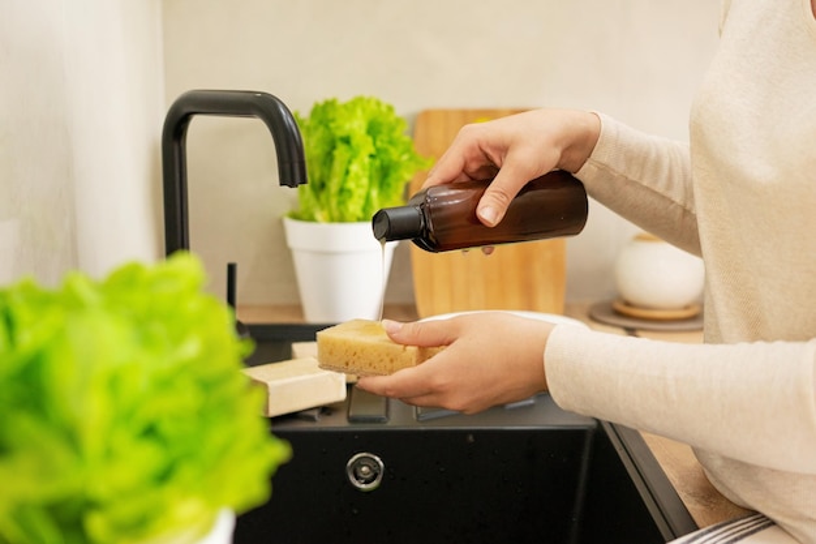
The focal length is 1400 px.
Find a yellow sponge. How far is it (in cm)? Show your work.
Pixel: (366, 350)
Edge pixels: (317, 345), (437, 352)
Size in pixels = √((437 - 317)² + (352 - 345)²) = 120 px
Actual size ≈ 9.3 cm
Distance from the camera = focal length × actual size / size in pixels = 1400 × 9.3 / 120 = 108.5 cm
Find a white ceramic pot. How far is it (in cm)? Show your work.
Pixel: (338, 269)
Edge pixels: (290, 218), (377, 318)
Size in pixels = √((377 - 290)² + (318 - 218)²) = 133 px
Actual size ≈ 13.4 cm
Distance from the camera = focal length × actual size / size in pixels = 1400 × 13.4 / 133 = 141.1 cm
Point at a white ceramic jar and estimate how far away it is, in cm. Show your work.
Pixel: (658, 274)
Edge pixels: (615, 262), (701, 288)
Size in pixels = √((701 - 615)² + (288 - 262)²) = 90 px
Actual size ≈ 9.5 cm
Distance from the camera = focal length × actual size / size in pixels = 1400 × 9.5 / 90 = 147.8 cm
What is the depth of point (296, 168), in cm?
114.7
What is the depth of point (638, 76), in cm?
154.9
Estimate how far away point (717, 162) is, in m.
0.963
